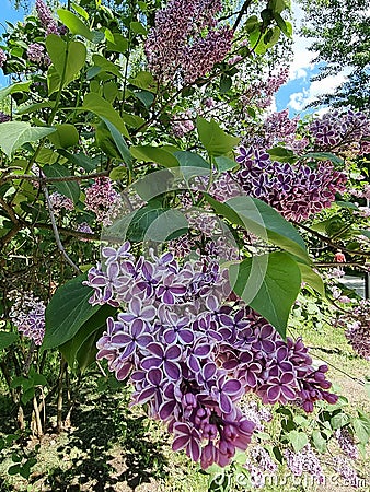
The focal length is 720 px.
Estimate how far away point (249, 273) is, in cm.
43.5
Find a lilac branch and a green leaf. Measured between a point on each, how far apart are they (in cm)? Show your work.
Lilac branch: at (56, 231), depth ~ 62.4 cm
Green leaf: at (262, 223), depth ~ 42.0 cm
Offset across the image ~ 15.6 cm
Depth offset = 62.4 - 42.0 = 20.4 cm
Distance = sqrt(offset across the image**2 + depth offset**2) = sqrt(15.6**2 + 20.4**2) = 25.7 cm
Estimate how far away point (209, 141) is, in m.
0.512
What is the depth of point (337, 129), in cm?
79.0
